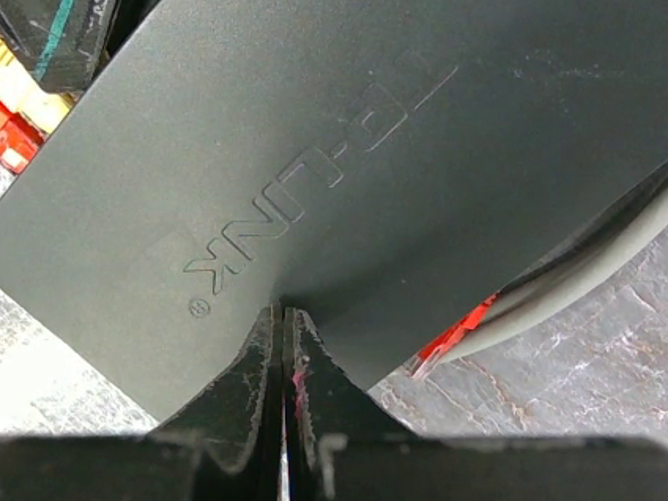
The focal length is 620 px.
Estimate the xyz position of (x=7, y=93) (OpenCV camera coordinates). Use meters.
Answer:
(-0.080, -0.039, 0.145)

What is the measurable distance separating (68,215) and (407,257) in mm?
81

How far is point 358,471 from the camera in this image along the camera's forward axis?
0.03 meters

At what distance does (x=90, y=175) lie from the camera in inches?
5.55

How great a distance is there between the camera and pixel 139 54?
13.0 centimetres

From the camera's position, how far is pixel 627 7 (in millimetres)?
122

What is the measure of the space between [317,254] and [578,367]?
0.317 ft

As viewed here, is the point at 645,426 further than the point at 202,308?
Yes

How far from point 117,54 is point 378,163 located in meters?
0.06

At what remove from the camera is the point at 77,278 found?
15.1 centimetres

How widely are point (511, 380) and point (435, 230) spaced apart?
0.08m

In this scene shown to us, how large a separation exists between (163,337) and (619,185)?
11.3 cm

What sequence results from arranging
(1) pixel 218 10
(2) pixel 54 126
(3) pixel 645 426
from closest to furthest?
(1) pixel 218 10 < (2) pixel 54 126 < (3) pixel 645 426

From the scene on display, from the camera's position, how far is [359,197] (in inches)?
5.50

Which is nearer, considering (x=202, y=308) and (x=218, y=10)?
(x=218, y=10)

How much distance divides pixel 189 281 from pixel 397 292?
1.99 inches

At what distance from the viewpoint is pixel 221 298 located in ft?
0.50

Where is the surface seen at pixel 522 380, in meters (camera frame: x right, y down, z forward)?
(0.058, 0.040, 0.194)

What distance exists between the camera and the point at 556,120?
0.13 m

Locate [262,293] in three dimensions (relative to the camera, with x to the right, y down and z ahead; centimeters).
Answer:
(-1.8, 1.1, 15.0)

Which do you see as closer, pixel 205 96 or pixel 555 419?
pixel 205 96

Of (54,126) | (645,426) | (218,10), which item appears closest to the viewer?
(218,10)

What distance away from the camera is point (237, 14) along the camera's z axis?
0.13 meters
